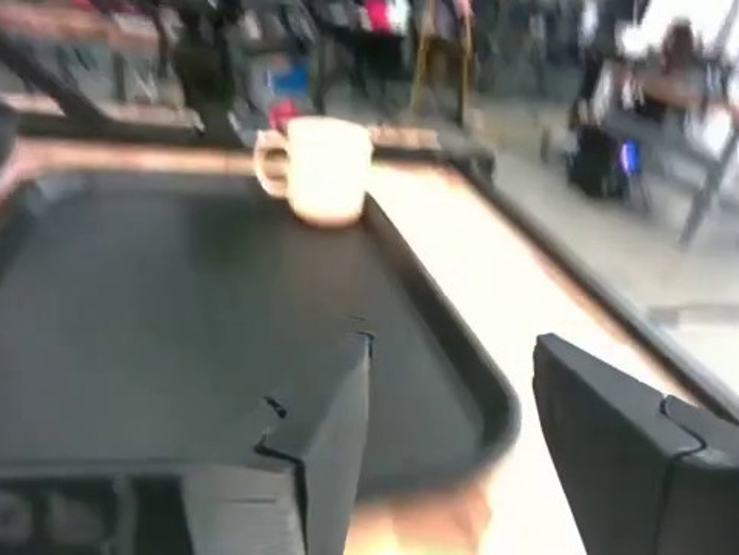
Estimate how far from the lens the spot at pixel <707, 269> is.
Close to 266.6 cm.

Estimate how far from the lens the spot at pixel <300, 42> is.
Close to 82.3 cm.

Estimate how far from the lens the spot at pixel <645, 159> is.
Close to 315.5 cm.

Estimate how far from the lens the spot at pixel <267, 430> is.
Close to 6.7 cm.

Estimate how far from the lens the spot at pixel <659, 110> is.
Close to 312.5 cm.

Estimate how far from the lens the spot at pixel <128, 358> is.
Close to 34.5 cm.

